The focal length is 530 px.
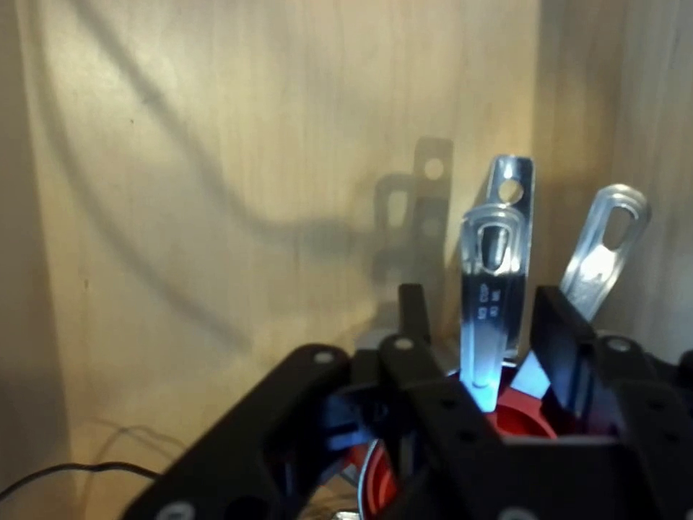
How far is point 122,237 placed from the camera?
204mm

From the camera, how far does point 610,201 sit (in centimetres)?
16.1

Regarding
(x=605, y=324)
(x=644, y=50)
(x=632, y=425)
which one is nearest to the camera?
(x=632, y=425)

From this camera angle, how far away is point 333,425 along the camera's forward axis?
117 millimetres

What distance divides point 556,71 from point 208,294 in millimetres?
162

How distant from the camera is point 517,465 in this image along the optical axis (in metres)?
0.077

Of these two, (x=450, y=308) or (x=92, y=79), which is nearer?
(x=92, y=79)

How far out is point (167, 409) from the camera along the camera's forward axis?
0.725ft

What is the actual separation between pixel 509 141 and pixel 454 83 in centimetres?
3.2

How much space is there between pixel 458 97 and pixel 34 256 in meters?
0.169

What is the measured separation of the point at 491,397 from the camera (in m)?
0.173

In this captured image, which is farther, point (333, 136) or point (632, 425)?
point (333, 136)

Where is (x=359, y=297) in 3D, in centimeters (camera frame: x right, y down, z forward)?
(0.5, 1.5, 21.7)

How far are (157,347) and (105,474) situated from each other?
0.059m

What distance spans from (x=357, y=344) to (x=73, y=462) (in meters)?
0.124

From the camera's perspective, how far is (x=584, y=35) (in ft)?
0.659

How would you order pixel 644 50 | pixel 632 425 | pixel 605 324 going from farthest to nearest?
pixel 605 324, pixel 644 50, pixel 632 425

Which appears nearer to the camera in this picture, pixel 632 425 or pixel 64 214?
pixel 632 425

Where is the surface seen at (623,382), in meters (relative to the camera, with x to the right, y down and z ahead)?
(0.054, 0.024, 0.100)

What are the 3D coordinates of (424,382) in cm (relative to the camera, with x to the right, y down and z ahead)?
(1.5, 2.4, 10.3)

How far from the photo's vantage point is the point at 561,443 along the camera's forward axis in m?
0.093

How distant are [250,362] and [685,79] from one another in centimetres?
18.8

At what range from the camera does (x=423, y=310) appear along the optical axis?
14.4cm
